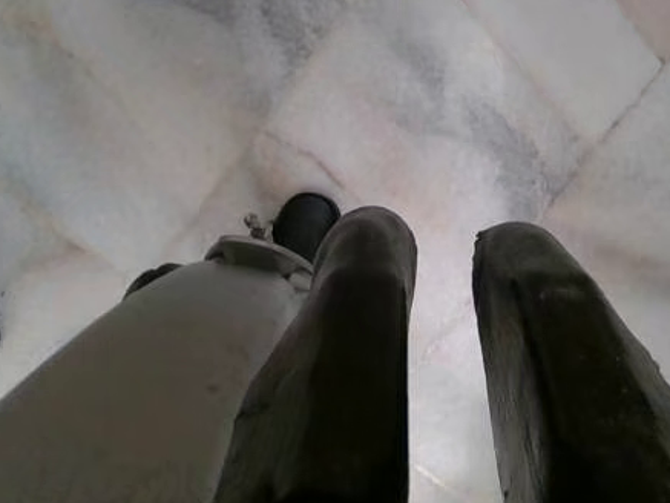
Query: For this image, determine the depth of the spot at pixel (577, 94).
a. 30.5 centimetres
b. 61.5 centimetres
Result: b.
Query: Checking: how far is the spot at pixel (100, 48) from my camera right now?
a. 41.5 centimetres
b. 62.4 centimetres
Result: b.
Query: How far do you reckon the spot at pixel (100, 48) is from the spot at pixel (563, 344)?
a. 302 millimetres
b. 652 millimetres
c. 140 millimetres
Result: b.
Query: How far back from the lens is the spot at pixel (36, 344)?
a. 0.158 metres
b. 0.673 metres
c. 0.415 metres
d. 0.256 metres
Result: b.
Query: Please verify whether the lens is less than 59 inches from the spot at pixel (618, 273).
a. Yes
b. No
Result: a.
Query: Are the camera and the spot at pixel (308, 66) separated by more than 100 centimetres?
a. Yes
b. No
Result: b.
